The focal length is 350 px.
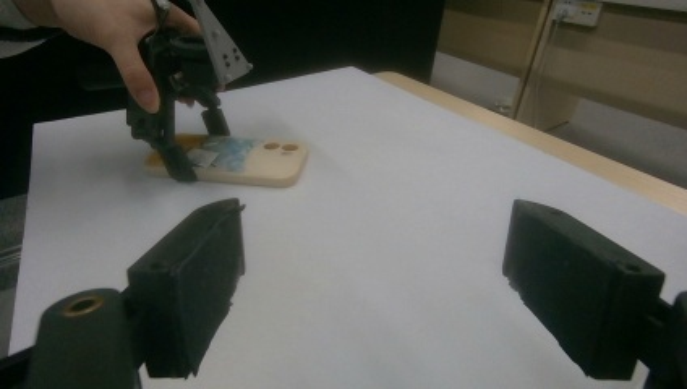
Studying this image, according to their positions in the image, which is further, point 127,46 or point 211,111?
point 211,111

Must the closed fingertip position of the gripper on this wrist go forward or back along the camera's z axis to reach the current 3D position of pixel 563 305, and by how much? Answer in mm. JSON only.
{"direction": "back", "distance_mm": 33}

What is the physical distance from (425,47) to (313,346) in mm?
1465

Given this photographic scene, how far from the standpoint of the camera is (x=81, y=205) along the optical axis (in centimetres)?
32.2

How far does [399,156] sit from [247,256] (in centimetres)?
21.2

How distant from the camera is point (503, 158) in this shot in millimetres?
406

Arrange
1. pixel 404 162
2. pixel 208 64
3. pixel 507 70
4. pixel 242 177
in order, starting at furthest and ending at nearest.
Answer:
pixel 507 70
pixel 404 162
pixel 242 177
pixel 208 64

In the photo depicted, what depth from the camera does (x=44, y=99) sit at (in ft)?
2.792

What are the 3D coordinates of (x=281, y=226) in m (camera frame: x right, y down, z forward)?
(-0.054, 0.026, 0.307)

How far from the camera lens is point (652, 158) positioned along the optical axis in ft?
5.699

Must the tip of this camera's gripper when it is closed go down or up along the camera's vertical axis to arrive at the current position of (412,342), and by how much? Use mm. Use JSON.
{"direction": "down", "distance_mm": 84}

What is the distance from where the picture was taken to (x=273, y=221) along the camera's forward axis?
31.0 cm

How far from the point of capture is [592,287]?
0.234ft

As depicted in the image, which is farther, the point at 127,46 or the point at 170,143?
the point at 170,143

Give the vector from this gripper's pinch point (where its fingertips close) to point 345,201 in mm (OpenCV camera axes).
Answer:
(-6, -3, 222)

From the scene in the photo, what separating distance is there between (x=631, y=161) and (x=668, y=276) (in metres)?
1.863

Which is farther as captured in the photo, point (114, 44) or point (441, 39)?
point (441, 39)

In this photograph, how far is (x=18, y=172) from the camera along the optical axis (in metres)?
0.993

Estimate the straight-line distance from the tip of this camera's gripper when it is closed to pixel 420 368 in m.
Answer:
0.138

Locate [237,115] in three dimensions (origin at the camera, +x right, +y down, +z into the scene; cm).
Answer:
(-14.5, -11.1, 48.3)

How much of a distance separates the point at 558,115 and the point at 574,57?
1.774ft

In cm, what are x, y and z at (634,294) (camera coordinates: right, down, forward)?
(5.5, 1.8, 6.6)

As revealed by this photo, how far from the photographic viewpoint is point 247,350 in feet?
0.704

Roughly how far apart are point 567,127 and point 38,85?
91.50 inches

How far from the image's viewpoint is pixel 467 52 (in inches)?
73.70

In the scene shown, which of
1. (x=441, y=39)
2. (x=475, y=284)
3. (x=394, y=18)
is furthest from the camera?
(x=441, y=39)

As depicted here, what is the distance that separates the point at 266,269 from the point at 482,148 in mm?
298
